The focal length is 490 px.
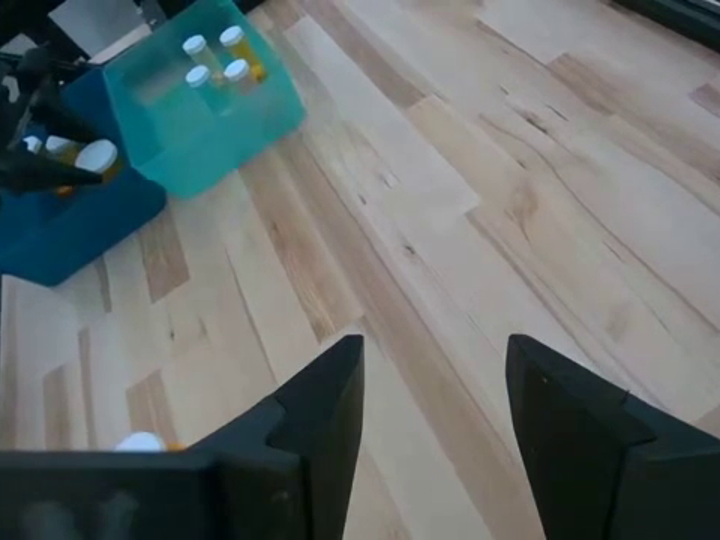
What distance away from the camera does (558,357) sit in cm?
9.0

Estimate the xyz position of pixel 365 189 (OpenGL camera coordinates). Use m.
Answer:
(0.006, 0.075, -0.460)

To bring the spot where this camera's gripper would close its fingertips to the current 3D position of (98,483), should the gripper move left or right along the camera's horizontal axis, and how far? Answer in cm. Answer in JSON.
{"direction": "left", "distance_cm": 3.7}

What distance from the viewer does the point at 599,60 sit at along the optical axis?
433 millimetres

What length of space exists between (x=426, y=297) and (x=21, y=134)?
42.9cm

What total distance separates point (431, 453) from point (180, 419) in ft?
0.699

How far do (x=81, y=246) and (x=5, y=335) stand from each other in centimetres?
13.0

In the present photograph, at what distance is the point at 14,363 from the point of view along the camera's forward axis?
518mm

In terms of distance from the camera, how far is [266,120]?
51.8 centimetres

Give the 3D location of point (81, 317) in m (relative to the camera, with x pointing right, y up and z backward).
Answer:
(-0.286, -0.049, -0.516)

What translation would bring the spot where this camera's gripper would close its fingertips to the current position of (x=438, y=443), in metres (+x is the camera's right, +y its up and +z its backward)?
(0.036, -0.095, -0.210)

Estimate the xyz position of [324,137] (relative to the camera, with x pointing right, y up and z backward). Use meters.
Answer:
(-0.036, 0.140, -0.520)

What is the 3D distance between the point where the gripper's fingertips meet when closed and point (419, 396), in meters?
0.243

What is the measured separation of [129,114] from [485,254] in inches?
18.53

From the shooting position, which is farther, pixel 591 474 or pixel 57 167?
pixel 57 167

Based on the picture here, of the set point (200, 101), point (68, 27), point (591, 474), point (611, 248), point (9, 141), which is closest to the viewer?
point (591, 474)

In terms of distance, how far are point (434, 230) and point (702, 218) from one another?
7.66 inches

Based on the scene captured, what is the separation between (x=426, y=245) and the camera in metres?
0.402

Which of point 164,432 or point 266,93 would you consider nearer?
point 164,432

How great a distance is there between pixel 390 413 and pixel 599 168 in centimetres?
25.0

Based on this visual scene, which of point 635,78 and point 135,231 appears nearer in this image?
point 635,78

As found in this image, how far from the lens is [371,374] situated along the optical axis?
0.362 metres

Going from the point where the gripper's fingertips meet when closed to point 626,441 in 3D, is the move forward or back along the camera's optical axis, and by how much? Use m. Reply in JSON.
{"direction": "back", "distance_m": 0.049}

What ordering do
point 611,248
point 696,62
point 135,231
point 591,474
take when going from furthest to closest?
1. point 135,231
2. point 696,62
3. point 611,248
4. point 591,474

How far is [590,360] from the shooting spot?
1.013 ft

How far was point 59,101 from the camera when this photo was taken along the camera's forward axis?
0.525 metres

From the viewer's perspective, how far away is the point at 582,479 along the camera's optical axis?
0.070m
